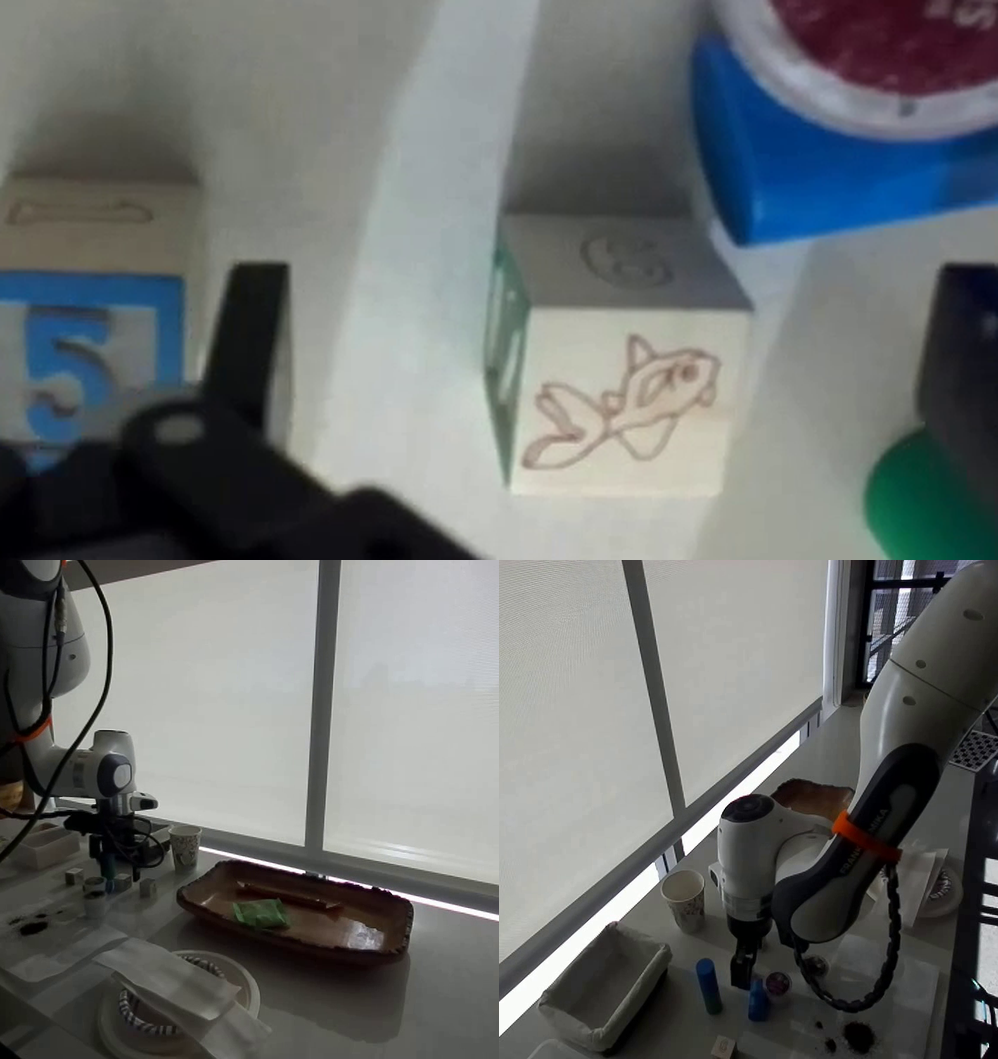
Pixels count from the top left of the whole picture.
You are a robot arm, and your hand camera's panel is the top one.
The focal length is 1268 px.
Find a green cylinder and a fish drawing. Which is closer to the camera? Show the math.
Green cylinder: at (953, 532), depth ~ 19.0 cm
Fish drawing: at (627, 393), depth ~ 16.8 cm
Comparison: 16.8 < 19.0
Closer to the camera: fish drawing
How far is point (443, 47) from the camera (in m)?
0.178
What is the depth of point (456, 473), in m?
0.207
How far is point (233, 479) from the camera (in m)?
0.110
